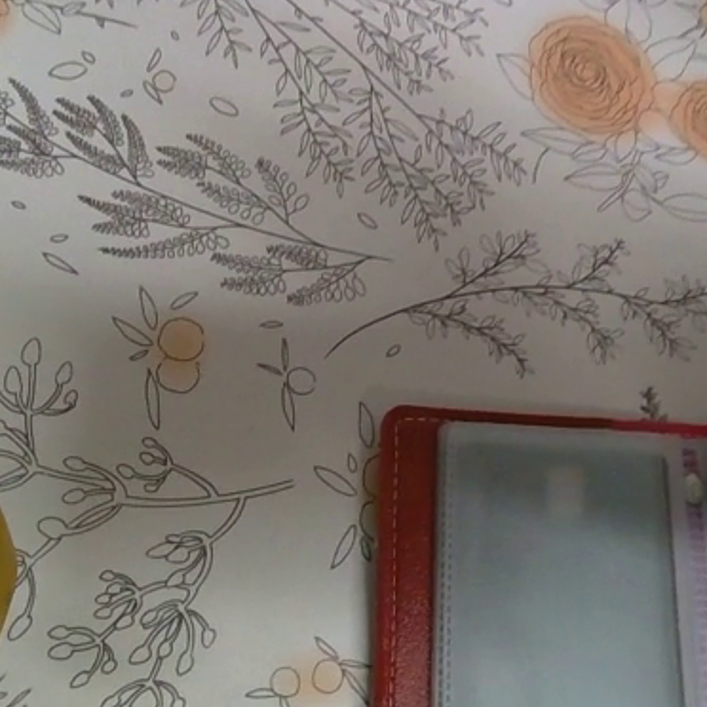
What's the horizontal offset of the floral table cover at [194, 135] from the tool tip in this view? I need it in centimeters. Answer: left: 4.5 centimeters
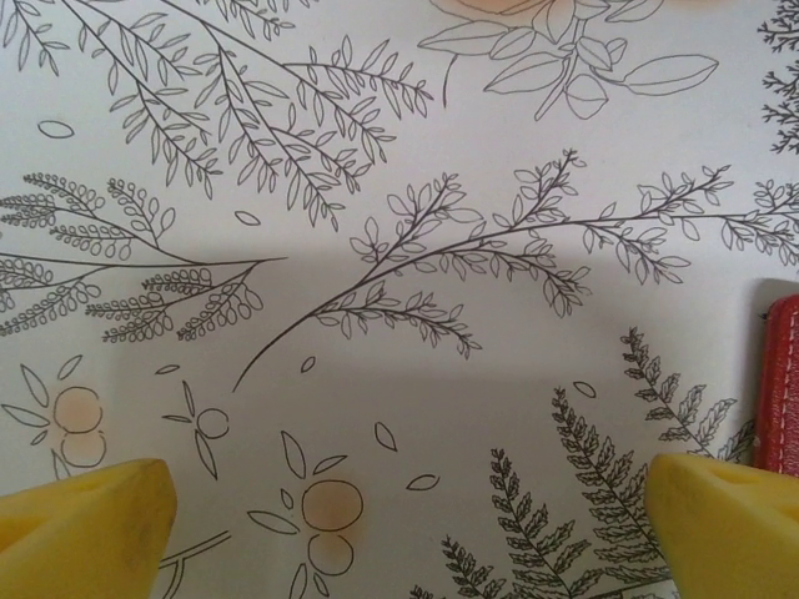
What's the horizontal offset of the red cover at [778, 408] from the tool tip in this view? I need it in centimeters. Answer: right: 7.3 centimeters
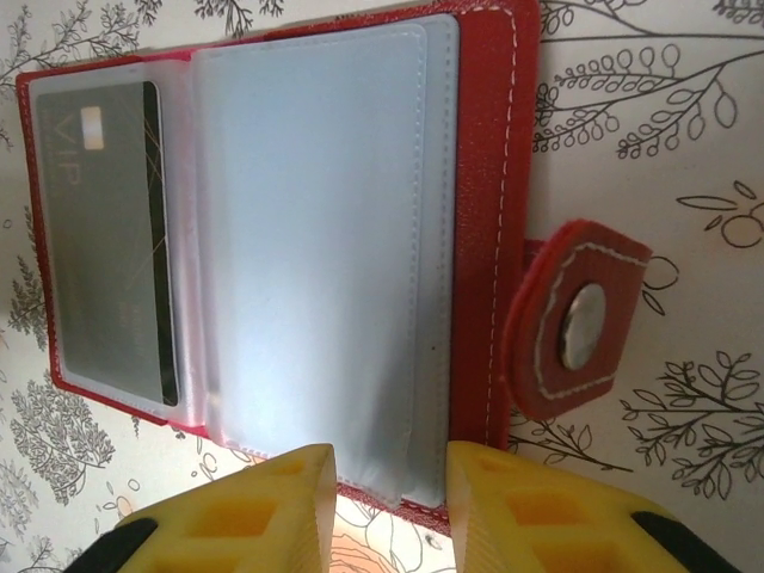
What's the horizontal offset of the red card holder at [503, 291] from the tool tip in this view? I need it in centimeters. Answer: right: 2.1 centimeters
